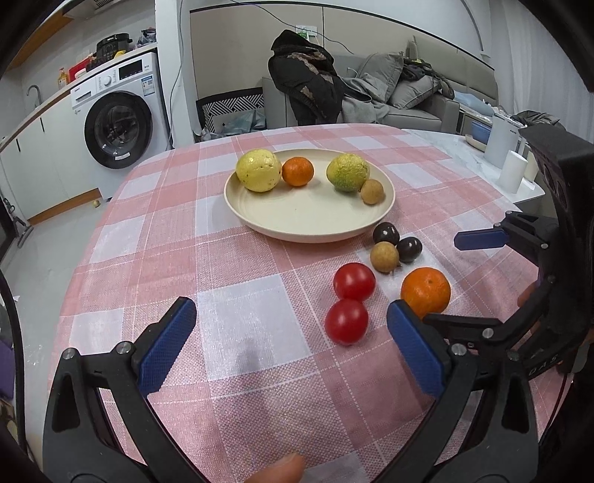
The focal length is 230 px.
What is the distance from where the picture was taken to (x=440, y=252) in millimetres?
238

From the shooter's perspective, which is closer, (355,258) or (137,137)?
(355,258)

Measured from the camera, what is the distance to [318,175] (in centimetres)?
36.6

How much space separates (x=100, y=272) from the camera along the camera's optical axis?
0.725ft

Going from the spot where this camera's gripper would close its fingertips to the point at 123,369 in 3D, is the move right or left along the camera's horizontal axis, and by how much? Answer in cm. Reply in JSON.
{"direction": "left", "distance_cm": 5.5}

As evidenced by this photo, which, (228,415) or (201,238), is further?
(201,238)

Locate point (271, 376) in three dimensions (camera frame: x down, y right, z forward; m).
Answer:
(0.110, -0.015, 0.149)

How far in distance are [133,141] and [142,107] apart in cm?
27.7

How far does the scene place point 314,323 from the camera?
0.18m

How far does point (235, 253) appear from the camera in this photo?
0.819 feet

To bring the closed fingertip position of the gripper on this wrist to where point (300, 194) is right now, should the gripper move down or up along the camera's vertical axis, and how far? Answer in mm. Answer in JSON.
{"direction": "up", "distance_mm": 90}

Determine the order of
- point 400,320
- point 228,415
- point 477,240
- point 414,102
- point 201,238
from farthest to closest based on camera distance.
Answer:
point 414,102 > point 201,238 > point 477,240 > point 228,415 > point 400,320

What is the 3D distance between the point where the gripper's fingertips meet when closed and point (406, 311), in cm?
6.6

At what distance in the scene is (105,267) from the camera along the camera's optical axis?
0.745 feet

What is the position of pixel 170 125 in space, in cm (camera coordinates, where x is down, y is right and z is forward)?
(-73.2, -83.3, 128.0)

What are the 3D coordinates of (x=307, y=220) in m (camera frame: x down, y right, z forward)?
(-0.015, 0.019, 0.284)

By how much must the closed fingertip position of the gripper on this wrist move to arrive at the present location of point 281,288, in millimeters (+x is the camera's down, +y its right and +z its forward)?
(18, -10, 84)

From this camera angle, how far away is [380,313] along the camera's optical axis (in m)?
0.19

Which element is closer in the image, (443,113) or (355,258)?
(355,258)

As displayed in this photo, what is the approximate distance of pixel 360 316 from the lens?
0.514 ft

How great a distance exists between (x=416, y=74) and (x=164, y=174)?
198.2cm

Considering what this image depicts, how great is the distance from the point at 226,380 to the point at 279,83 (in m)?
1.40

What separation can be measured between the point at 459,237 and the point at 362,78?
177.3 centimetres

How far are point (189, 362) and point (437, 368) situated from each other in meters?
0.18

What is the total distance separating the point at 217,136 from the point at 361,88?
1.14 m

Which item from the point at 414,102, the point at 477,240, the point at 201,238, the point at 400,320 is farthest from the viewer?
the point at 414,102

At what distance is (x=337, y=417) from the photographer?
12.1 cm
